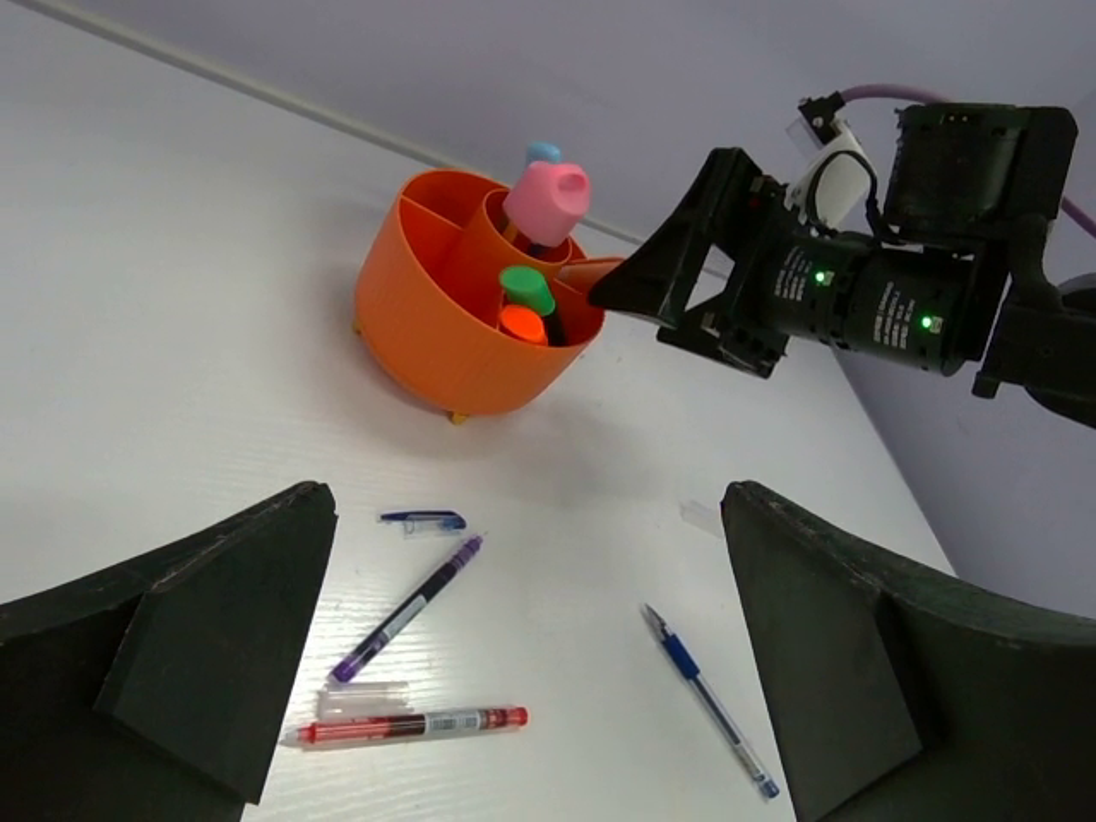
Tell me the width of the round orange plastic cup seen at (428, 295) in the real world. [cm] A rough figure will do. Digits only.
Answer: 13
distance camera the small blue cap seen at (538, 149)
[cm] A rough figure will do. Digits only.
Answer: 38
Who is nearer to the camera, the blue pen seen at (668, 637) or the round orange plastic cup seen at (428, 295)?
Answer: round orange plastic cup
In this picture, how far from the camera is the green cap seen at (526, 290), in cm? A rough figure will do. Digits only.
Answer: 38
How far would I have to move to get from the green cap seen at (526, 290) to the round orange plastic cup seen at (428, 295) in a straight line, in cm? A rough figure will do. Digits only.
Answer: 5
